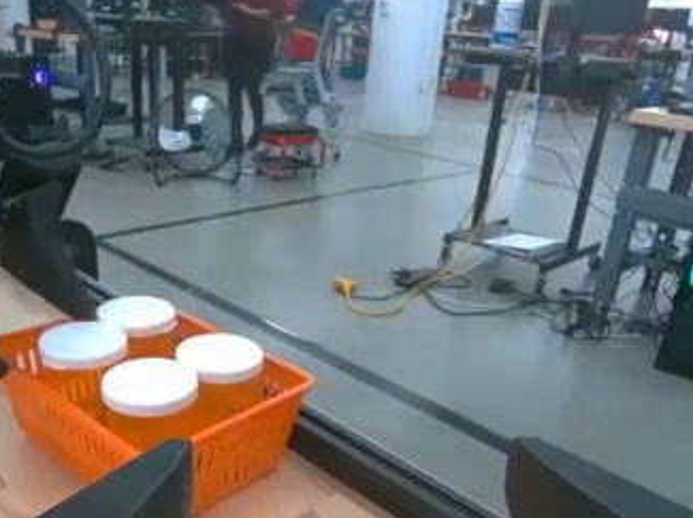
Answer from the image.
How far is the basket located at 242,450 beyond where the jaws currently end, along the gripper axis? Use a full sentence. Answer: The forward distance from the fingertips along the gripper's axis to the basket located at 242,450 is 20.7 cm.
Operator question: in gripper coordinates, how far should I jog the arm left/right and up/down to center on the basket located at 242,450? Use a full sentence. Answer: The alignment correction needed for the basket located at 242,450 in the gripper frame is 3.3 cm left and 11.3 cm down.
